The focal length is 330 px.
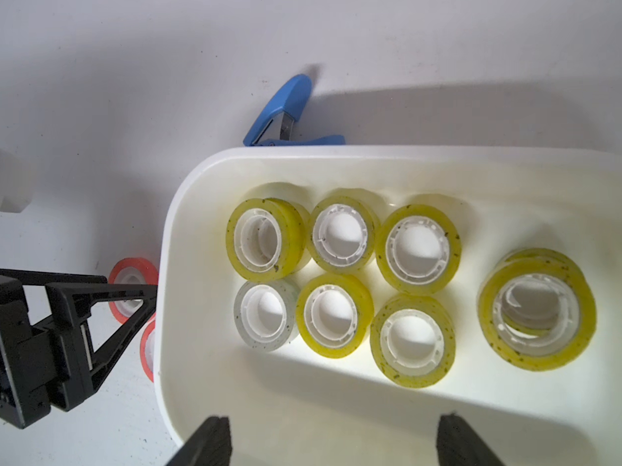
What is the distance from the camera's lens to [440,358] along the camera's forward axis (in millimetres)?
183

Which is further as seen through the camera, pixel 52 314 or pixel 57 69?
pixel 57 69

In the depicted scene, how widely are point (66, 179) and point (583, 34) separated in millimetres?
415

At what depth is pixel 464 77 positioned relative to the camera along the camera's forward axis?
0.652ft

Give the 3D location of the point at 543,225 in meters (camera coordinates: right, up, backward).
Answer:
(0.130, 0.004, -0.179)

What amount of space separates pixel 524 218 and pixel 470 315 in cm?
6.0

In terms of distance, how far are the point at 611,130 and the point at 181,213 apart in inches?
9.46

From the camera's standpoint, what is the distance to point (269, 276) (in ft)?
0.693

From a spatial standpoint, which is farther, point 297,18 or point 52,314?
point 297,18

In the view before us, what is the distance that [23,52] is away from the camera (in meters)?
0.366

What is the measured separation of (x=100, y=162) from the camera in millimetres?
316

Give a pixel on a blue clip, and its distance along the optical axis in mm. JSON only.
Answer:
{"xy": [281, 114], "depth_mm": 225}

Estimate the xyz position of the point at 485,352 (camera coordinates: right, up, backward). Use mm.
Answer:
(103, -65, -187)

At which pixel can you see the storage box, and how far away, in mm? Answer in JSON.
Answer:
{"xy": [182, 196], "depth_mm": 196}

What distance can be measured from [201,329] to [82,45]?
287 millimetres

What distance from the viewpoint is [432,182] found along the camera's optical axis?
0.180 meters

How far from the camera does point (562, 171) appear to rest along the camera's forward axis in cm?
13.4

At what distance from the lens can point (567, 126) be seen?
6.96 inches

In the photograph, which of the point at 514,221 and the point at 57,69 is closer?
the point at 514,221
